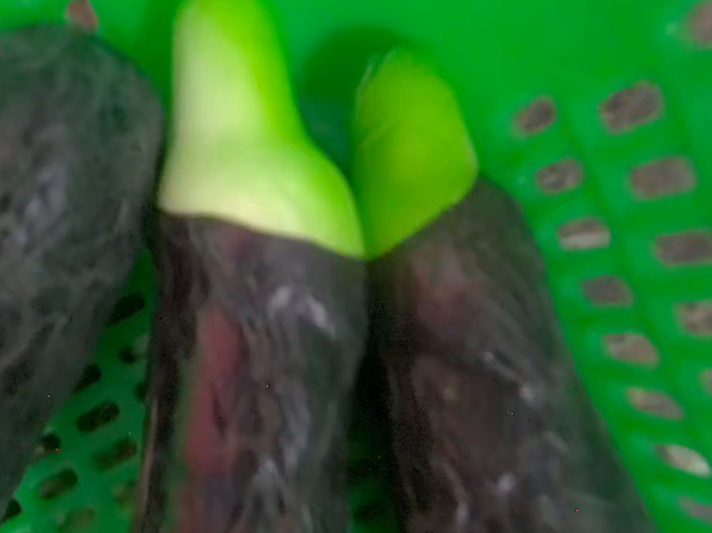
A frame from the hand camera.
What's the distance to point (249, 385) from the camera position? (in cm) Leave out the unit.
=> 6.1
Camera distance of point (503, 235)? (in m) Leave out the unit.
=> 0.082
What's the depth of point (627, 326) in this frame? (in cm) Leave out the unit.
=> 10.4
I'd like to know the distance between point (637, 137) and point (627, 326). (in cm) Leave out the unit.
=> 2.7
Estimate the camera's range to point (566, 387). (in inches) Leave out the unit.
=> 3.1
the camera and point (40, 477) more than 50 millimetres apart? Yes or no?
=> Yes
